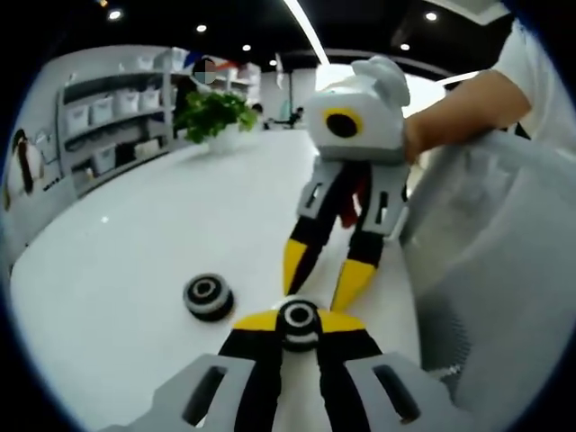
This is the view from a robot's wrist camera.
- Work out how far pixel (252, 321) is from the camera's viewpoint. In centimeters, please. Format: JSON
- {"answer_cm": 8.9}
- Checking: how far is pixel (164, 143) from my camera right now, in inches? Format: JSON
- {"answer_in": 89.1}
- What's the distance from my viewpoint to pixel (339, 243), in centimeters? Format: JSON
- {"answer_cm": 22.5}
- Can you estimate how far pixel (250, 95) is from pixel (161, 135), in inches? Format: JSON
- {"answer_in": 96.6}
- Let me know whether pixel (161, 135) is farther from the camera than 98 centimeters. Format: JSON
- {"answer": true}
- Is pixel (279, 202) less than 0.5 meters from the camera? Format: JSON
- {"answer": true}
